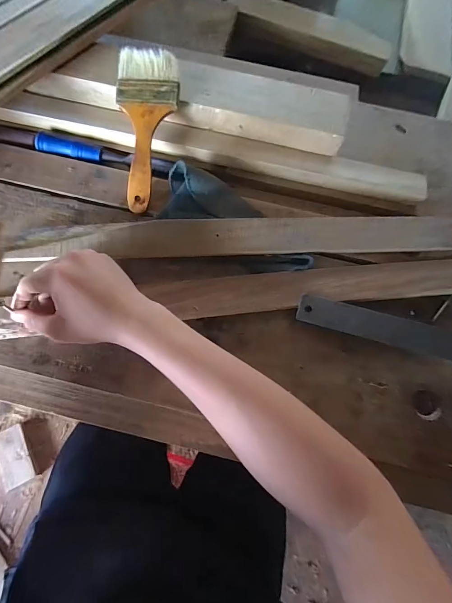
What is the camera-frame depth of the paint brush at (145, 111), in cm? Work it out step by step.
Opposite edges: (148, 47), (142, 213)
Physical size across the line of sight ≈ 19.8 cm
Apparent size = √((148 − 142)² + (213 − 47)²) = 166 px
Focal length ≈ 320 px
Depth = focal length × physical size / apparent size = 320 × 19.8 / 166 = 38.2 cm
